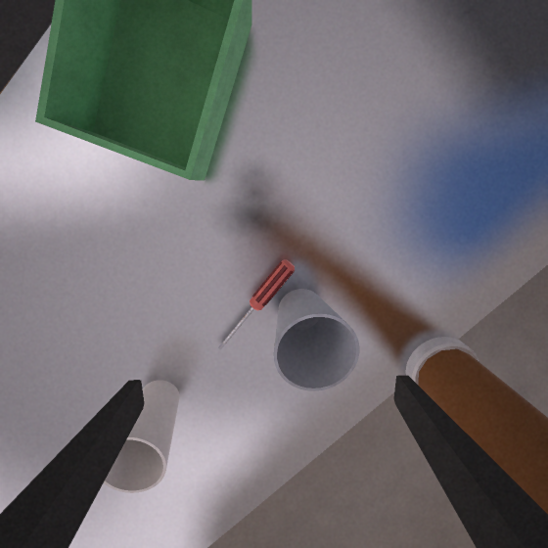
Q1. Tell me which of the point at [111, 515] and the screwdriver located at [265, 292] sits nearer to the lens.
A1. The screwdriver located at [265, 292].

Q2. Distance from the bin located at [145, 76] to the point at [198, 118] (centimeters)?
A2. 6.0 cm.

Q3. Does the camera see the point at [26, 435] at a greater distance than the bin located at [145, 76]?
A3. Yes.

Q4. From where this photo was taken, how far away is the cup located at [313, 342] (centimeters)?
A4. 36.2 cm.

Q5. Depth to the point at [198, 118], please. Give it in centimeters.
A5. 31.8 cm.

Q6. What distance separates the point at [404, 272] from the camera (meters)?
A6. 0.382 m.

